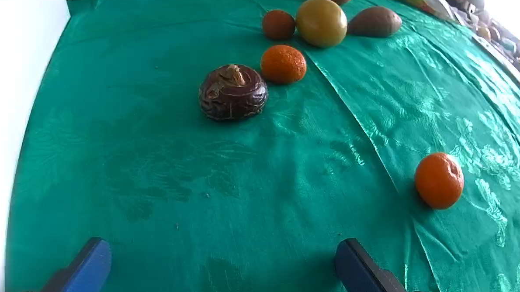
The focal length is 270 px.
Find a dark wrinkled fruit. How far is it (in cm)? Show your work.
Pixel: (232, 93)
Endpoints: (199, 94), (267, 90)
Span in pixels = √((267 - 199)² + (94 - 90)²) = 68 px
Physical span ≈ 4.1 cm
Distance from the camera = focal length · physical span / span in pixels = 270 · 4.1 / 68 = 16.3 cm
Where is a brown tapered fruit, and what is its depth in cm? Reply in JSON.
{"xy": [376, 22], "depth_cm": 23.8}
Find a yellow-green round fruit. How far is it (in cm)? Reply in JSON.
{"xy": [321, 22], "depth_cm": 20.3}
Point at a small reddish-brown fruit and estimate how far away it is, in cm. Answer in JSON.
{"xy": [277, 24], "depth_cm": 22.1}
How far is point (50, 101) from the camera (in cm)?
18.6
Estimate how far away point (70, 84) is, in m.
0.20
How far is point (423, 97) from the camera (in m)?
0.19
